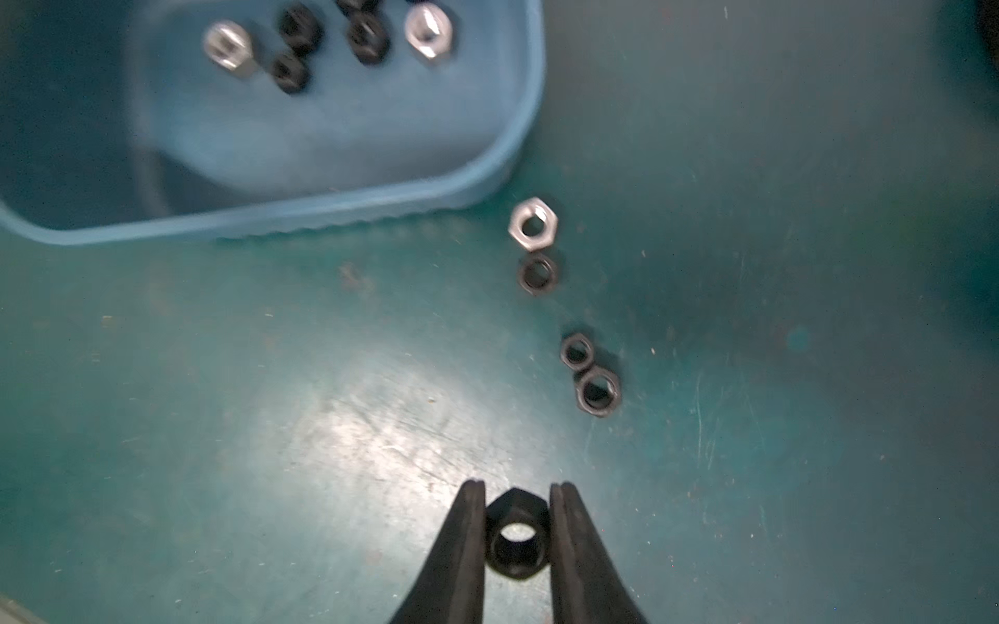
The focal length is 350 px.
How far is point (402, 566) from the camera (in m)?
0.199
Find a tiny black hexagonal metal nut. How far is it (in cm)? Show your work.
Location: (598, 395)
Edge pixels: (575, 391), (620, 391)
Span in pixels = 620 − 575 = 45 px
Actual span ≈ 2.4 cm
Depth = focal length × actual span ÷ span in pixels = 350 × 2.4 ÷ 45 = 18.7 cm
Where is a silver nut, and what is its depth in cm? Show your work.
Location: (532, 209)
Edge pixels: (515, 208), (553, 242)
Span in pixels = √((553 − 515)² + (242 − 208)²) = 51 px
Actual span ≈ 2.7 cm
Depth = focal length × actual span ÷ span in pixels = 350 × 2.7 ÷ 51 = 18.5 cm
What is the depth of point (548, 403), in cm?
19.9
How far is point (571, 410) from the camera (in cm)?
19.8
